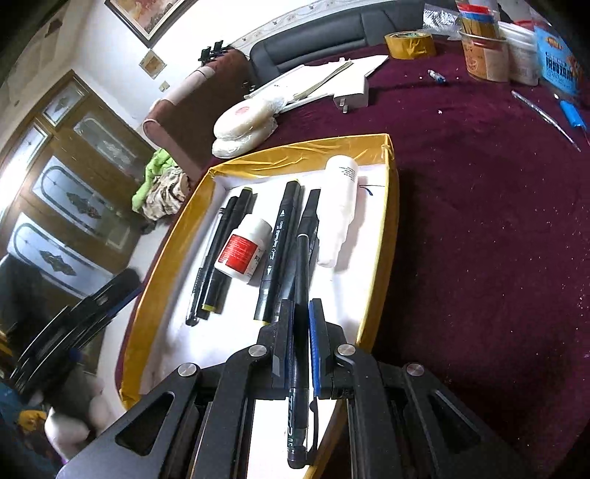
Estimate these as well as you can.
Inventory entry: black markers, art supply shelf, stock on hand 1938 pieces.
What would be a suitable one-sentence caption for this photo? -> A black gripper reaches into a gold-edged tray holding black markers and white bottles.
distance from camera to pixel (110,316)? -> 15.5 cm
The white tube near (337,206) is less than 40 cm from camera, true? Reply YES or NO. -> YES
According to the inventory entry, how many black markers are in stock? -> There are 1938 pieces in stock.
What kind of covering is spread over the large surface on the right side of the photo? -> A dark maroon cloth
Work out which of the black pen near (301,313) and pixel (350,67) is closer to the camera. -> the black pen near (301,313)
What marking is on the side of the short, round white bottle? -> A red label with pale lettering
